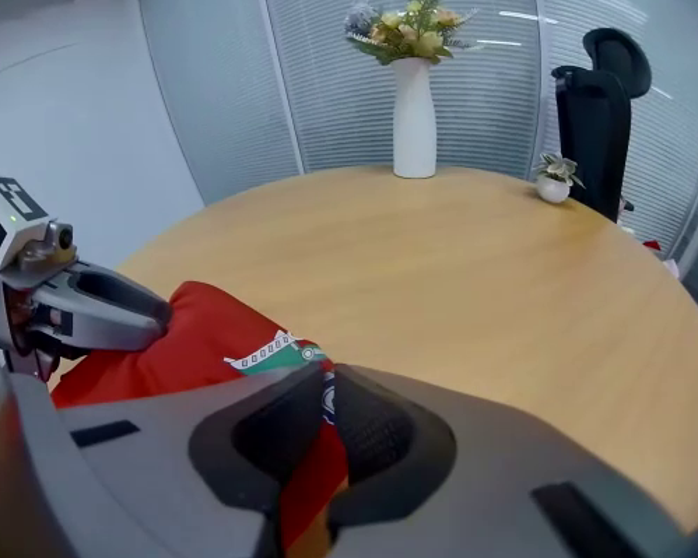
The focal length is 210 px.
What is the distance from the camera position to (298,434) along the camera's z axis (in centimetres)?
8.7

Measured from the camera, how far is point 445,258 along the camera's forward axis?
0.213m

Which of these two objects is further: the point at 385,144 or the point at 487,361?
the point at 385,144

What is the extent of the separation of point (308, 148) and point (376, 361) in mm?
1085

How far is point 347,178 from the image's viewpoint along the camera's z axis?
17.91 inches

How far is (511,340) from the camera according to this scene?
13.7 centimetres

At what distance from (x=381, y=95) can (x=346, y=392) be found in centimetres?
99.1

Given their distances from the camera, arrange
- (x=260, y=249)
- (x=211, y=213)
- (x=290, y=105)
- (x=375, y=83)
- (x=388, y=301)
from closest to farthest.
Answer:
1. (x=388, y=301)
2. (x=260, y=249)
3. (x=211, y=213)
4. (x=375, y=83)
5. (x=290, y=105)

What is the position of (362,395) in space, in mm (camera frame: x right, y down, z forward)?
(6, 50, 86)

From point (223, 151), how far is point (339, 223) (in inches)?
51.84

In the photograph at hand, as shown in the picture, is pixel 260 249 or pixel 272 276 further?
pixel 260 249

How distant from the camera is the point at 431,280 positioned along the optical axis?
0.630 ft

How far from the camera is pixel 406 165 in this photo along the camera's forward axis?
1.312 ft

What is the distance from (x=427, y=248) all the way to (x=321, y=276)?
0.122 meters

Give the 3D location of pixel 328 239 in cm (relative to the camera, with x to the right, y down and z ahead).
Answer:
(-2.7, -5.0, 26.2)

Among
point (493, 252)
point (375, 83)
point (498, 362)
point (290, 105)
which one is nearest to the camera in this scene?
point (498, 362)

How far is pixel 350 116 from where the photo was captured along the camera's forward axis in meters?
0.769

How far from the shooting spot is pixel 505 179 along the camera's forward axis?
0.378m

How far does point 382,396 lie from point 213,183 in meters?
1.733

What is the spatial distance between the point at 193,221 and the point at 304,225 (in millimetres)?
298

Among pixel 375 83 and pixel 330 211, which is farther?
pixel 375 83

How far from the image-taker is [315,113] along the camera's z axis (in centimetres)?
79.6

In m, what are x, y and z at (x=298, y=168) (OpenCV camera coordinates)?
(-0.266, -0.593, 1.016)
